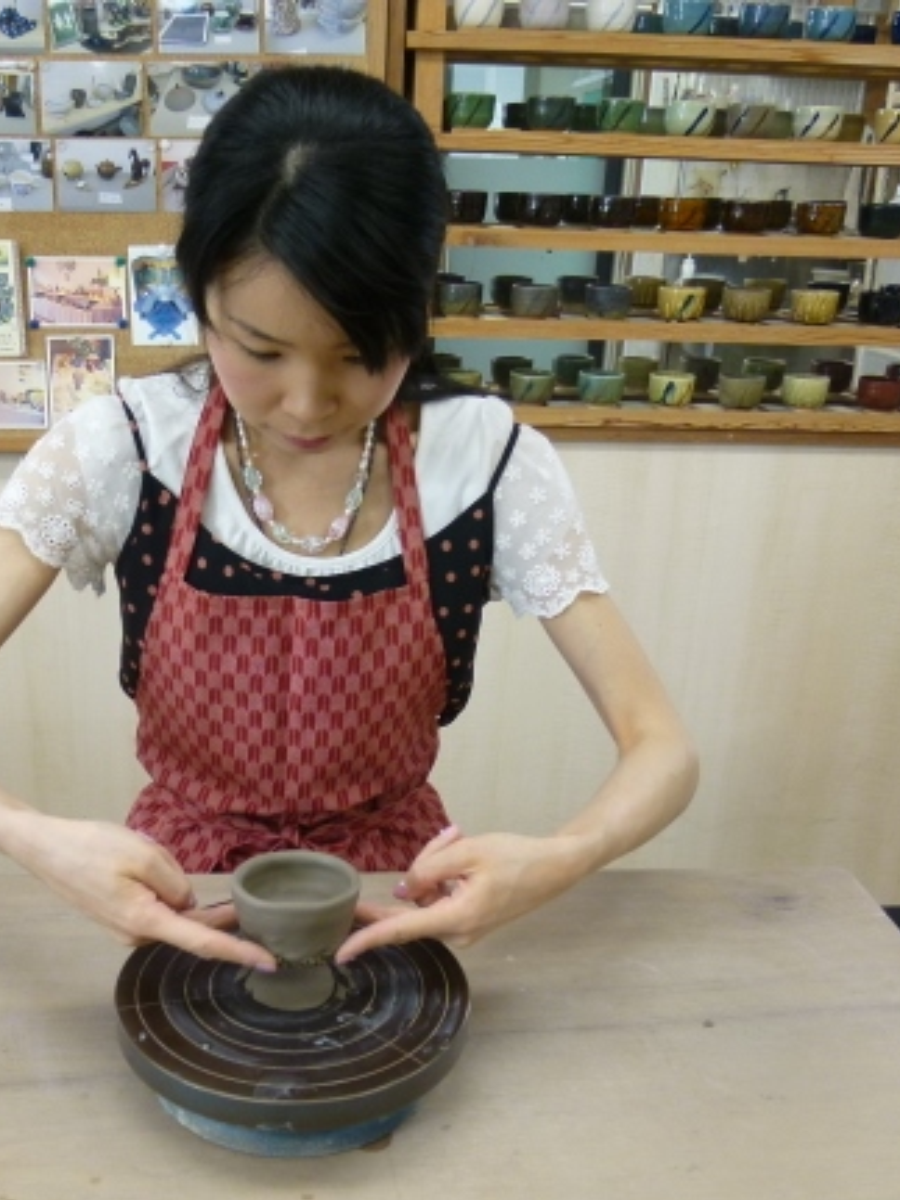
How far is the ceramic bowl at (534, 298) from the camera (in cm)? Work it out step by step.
Endpoints: (509, 300), (560, 300)
Actual size ≈ 7.7 cm
Size in pixels = 560 − 509 = 51 px
Focal length ≈ 1240 px
Depth = focal length × actual size ÷ size in pixels = 1240 × 7.7 ÷ 51 = 187.2 cm
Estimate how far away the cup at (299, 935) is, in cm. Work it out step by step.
Endpoints: (296, 851), (296, 1011)
Actual size ≈ 9.1 cm
Size in pixels = 1011 − 851 = 160 px
Depth = focal length × actual size ÷ size in pixels = 1240 × 9.1 ÷ 160 = 70.5 cm
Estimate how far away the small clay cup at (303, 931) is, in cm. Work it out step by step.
Endpoints: (295, 851), (295, 1011)
Actual size ≈ 9.1 cm
Size in pixels = 1011 − 851 = 160 px
Depth = focal length × actual size ÷ size in pixels = 1240 × 9.1 ÷ 160 = 70.5 cm
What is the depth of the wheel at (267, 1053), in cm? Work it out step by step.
Endpoints: (118, 1036), (465, 1031)
Actual size ≈ 22.0 cm
Size in pixels = √((465 − 118)² + (1036 − 1031)²) = 347 px
Depth = focal length × actual size ÷ size in pixels = 1240 × 22.0 ÷ 347 = 78.6 cm
